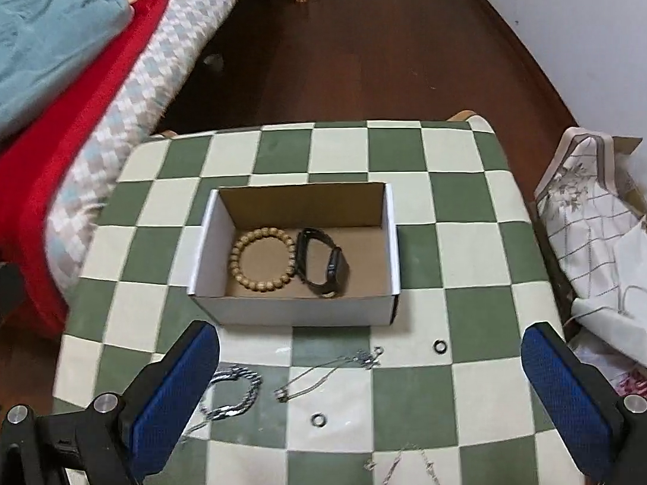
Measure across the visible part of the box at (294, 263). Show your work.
True size ≈ 13.6 cm
Opposite edges: (294, 185), (294, 325)
Apparent size = 325 − 185 = 140 px
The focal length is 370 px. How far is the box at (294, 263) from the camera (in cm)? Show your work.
Distance from the camera = focal length × true size / apparent size = 370 × 13.6 / 140 = 35.9 cm
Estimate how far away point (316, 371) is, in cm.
31.7
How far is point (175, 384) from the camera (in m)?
0.08
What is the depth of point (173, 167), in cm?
46.7
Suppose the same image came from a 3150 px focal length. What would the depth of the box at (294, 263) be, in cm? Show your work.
Distance from the camera = focal length × true size / apparent size = 3150 × 13.6 / 140 = 306.0 cm
